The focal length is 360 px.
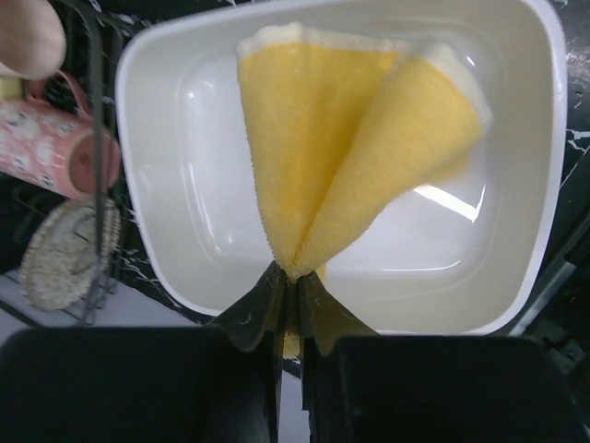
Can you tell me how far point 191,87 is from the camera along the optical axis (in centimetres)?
38.1

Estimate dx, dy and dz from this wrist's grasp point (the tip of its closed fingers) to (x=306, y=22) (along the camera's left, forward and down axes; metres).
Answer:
(-0.010, 0.127, -0.176)

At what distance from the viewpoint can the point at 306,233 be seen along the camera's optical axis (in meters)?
0.128

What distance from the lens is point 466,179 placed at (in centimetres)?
33.6

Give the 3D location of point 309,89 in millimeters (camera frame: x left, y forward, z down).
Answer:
(-5, 142, -53)

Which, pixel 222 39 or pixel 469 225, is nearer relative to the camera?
pixel 222 39

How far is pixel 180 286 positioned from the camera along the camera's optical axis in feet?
1.261

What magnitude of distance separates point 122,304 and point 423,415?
0.571 meters

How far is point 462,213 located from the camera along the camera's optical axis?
0.347 meters

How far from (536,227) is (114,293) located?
0.525 metres

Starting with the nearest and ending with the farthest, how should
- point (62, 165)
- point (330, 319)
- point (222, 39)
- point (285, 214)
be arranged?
point (330, 319) → point (285, 214) → point (222, 39) → point (62, 165)

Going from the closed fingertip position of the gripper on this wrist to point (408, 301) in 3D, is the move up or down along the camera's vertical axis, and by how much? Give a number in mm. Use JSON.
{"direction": "down", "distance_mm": 58}

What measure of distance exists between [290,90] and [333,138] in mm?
25

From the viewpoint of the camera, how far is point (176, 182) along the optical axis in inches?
15.67

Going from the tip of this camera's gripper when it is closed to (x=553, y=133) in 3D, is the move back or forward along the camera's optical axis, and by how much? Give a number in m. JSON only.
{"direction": "forward", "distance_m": 0.089}

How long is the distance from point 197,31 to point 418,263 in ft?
0.987

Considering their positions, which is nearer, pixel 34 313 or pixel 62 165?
pixel 62 165

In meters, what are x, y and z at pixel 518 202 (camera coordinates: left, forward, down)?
(-0.183, 0.294, -0.018)

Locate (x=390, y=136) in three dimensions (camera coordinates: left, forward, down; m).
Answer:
(-0.035, 0.135, -0.033)

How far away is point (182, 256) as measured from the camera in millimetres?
401

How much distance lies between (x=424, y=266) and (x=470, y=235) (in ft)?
0.179

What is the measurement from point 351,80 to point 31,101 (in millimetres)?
399

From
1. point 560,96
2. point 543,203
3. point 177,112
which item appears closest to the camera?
point 560,96

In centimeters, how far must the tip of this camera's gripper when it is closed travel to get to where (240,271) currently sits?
28.8

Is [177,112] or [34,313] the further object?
[34,313]

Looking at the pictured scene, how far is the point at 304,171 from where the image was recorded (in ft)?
0.438

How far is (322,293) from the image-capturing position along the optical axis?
106 millimetres
